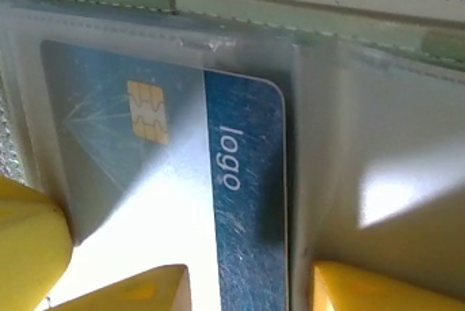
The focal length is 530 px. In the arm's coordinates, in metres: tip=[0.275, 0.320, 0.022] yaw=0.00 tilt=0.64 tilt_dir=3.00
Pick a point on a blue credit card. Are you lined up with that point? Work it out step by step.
Blue credit card: at (247, 170)
Where the gripper would land, going straight down: (265, 274)
Error right in the picture ≈ -0.003 m
Error up in the picture ≈ 0.021 m
Picture right, in the arm's axes = (cos(yaw), sin(yaw)) = (cos(0.00), sin(0.00)) = (1.000, 0.000)
Picture up, in the arm's axes = (-sin(yaw), cos(yaw)) = (0.000, 1.000)
Move = error right × picture right + error up × picture up = -0.003 × (1.000, 0.000) + 0.021 × (0.000, 1.000) = (-0.003, 0.021) m
Goal = tip + move = (0.275, 0.320) + (-0.003, 0.021) = (0.272, 0.341) m
Distance to move = √((-0.003)² + 0.021²) = 0.021 m
Lined up (within 0.02 m)? 0.021 ≥ 0.02, so no
